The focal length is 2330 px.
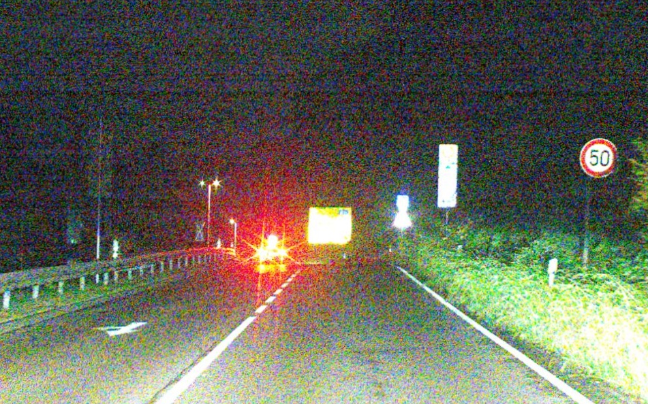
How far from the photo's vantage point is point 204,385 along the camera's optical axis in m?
22.3

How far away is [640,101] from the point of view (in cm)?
3915

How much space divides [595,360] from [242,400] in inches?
220

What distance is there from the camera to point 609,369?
2354cm

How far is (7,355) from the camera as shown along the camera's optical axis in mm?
27878

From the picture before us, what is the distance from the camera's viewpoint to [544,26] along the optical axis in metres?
67.8

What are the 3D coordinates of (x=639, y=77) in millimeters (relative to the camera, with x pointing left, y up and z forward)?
(-5355, 2096, 39581)

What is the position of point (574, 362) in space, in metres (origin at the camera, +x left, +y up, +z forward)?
(-2.79, -1.77, 25.92)

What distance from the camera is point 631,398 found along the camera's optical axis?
806 inches

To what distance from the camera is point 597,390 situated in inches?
841

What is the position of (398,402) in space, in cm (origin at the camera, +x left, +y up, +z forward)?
(-64, -173, 2027)

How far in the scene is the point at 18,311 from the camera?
3812cm

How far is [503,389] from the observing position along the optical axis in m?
21.5
